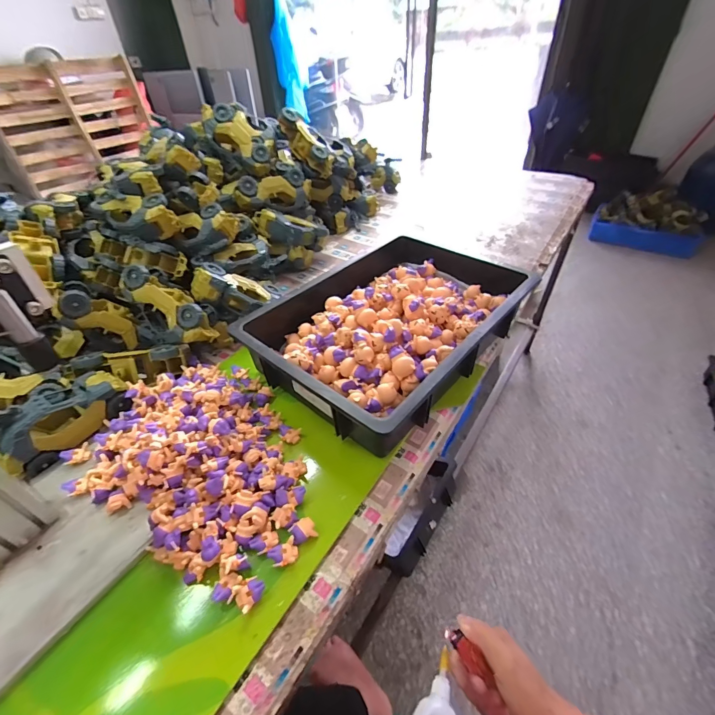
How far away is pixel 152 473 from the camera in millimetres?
447

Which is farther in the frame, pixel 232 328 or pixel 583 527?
pixel 583 527

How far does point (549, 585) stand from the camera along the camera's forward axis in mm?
987

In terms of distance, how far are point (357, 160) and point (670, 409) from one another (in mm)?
1293

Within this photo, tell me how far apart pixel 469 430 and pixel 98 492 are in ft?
3.87

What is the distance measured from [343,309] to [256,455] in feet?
0.85

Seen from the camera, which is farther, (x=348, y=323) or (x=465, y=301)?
(x=465, y=301)

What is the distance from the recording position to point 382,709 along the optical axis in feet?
2.22

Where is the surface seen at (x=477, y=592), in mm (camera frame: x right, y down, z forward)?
(323, 633, 1001)

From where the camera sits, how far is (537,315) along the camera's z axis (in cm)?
153.3

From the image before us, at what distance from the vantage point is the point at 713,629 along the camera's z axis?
2.860ft

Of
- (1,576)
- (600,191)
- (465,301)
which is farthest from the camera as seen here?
(600,191)

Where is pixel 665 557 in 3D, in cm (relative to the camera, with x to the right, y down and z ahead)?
(81.5, 53.1, 98.6)

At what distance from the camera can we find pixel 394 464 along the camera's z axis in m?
0.51

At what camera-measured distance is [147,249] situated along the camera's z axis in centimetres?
66.6

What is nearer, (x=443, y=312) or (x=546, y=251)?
(x=443, y=312)

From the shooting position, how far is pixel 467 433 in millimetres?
1367

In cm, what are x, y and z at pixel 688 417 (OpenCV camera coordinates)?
(107.9, 19.7, 121.5)

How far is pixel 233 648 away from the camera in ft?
1.17

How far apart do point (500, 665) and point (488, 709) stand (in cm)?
5.8

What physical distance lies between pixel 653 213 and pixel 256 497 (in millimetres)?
2287

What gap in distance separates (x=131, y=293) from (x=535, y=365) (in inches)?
57.44

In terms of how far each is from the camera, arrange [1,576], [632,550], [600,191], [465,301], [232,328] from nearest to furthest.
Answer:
[1,576]
[232,328]
[465,301]
[632,550]
[600,191]
